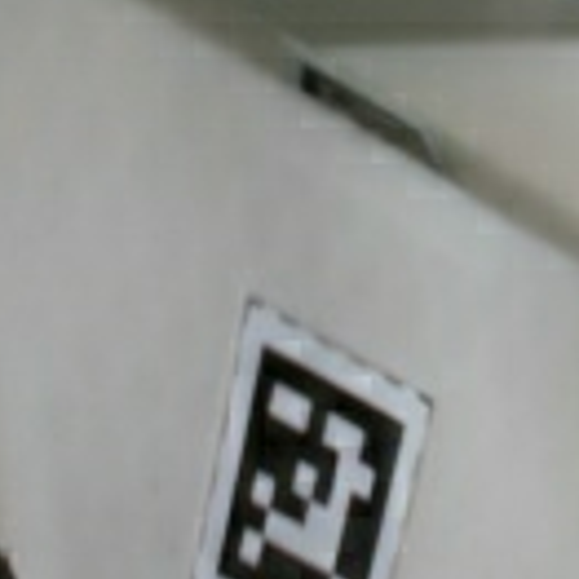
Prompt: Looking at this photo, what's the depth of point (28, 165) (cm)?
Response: 9.0 centimeters

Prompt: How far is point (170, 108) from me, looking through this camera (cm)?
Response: 8.8 centimeters

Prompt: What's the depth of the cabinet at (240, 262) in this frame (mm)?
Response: 90 millimeters

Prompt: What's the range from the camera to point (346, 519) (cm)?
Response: 9.4 centimeters

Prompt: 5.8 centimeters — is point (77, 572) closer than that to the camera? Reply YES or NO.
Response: NO

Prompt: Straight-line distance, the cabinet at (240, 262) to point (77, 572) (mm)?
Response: 33 millimeters

